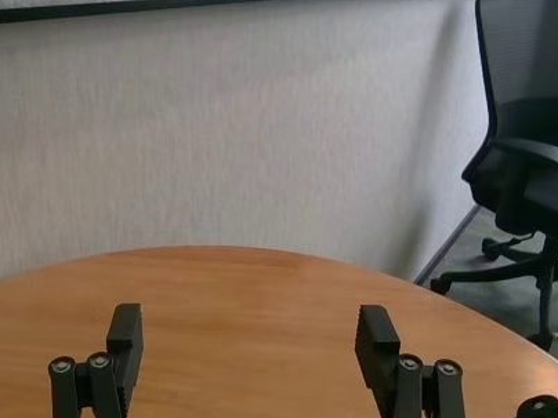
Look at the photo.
camera proximity the spot at pixel (119,98) vs the spot at pixel (326,65): The spot at pixel (119,98).
the spot at pixel (347,69) z distance from camera: 106.4 cm.
closer one (the spot at pixel (535,239), the spot at pixel (95,268)): The spot at pixel (95,268).
the spot at pixel (120,397) distance from the spot at pixel (368,289): 39.8 cm.
the spot at pixel (120,397) range from camera: 13.8 cm.
true distance the spot at pixel (347,69) to the spot at pixel (535,239): 148.0 cm.
the spot at pixel (119,98) ↔ the spot at pixel (95,268) distance: 19.0 cm.
